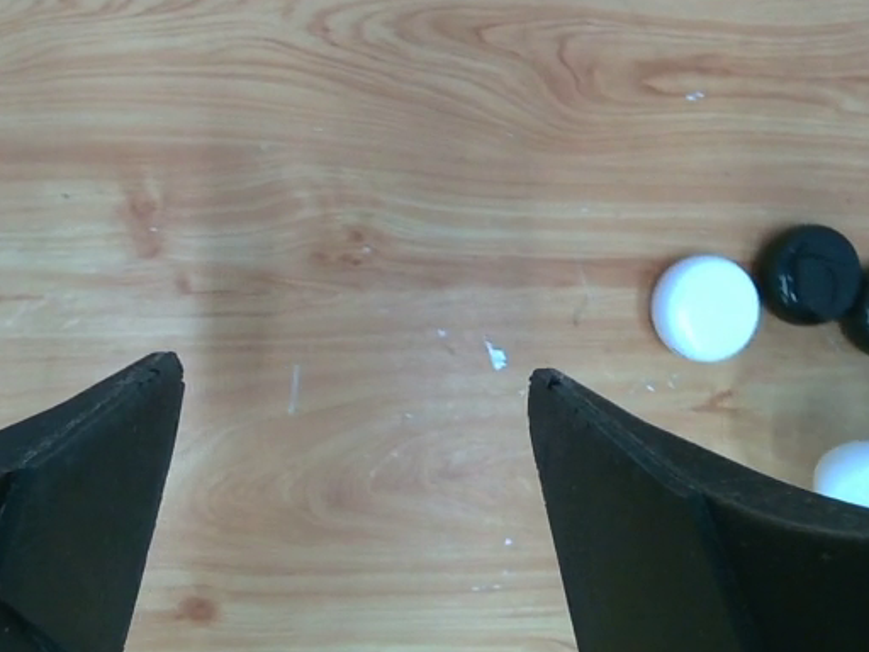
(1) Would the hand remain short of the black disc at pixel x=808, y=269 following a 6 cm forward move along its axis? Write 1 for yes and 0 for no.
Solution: 1
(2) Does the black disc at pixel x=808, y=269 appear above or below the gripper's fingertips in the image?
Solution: Above
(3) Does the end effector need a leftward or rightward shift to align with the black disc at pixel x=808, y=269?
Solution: Right
